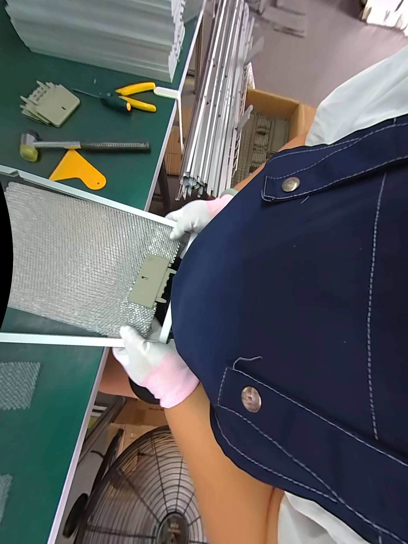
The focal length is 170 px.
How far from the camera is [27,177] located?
1.012 ft

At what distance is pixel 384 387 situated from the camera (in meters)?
0.09

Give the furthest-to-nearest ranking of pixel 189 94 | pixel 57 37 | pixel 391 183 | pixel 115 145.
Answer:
pixel 189 94 → pixel 57 37 → pixel 115 145 → pixel 391 183

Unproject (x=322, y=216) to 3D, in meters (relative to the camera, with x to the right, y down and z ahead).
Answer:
(0.087, -0.040, 0.127)

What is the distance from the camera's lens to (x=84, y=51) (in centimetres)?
41.6

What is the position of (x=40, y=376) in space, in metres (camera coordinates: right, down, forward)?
(-0.249, 0.160, 0.267)

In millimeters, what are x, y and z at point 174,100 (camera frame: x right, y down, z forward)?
(-74, -421, 429)

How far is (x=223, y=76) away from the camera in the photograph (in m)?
0.67

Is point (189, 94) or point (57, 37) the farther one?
point (189, 94)

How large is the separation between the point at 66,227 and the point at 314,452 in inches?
16.33

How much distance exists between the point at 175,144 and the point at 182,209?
1.15 meters

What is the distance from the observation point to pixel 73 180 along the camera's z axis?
35.2 cm

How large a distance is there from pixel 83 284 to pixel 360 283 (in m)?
0.34

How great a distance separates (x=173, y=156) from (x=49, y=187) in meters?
1.10

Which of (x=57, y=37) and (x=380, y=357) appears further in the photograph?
(x=57, y=37)

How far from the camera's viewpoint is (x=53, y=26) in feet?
1.27

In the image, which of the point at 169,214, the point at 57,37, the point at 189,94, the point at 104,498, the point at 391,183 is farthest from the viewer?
the point at 189,94

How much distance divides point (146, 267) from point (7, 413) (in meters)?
0.28

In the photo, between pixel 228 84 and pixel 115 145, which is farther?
pixel 228 84

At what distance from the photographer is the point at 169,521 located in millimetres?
448

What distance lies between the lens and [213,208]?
0.28 m

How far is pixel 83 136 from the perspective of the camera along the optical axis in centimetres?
45.4

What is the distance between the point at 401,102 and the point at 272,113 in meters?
0.88
